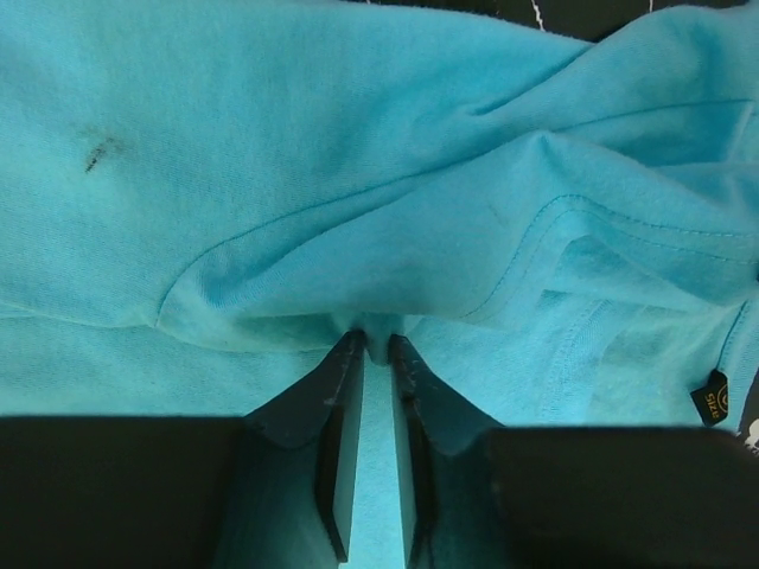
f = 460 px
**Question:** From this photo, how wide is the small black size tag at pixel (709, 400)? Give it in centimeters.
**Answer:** That'd be about 1.4 cm.

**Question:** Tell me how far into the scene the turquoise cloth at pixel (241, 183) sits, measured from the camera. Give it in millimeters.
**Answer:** Its depth is about 125 mm.

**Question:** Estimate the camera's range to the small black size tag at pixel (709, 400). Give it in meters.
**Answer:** I'd say 0.184 m.

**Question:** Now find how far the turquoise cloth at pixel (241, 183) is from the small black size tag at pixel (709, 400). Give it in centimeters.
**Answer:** Just about 19.4 cm.

